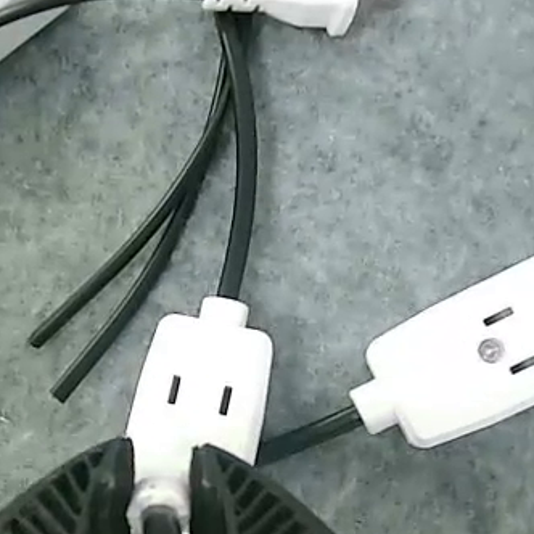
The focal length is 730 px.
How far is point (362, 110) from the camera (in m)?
0.195
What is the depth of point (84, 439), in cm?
18.6
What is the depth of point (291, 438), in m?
0.179
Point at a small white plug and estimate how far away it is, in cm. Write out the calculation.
Pixel: (201, 393)
Endpoints: (134, 398), (262, 424)
Size in pixels = √((262 − 134)² + (424 − 398)²) = 131 px
Actual size ≈ 2.8 cm
Distance from the camera = focal length × actual size / size in pixels = 730 × 2.8 / 131 = 15.6 cm
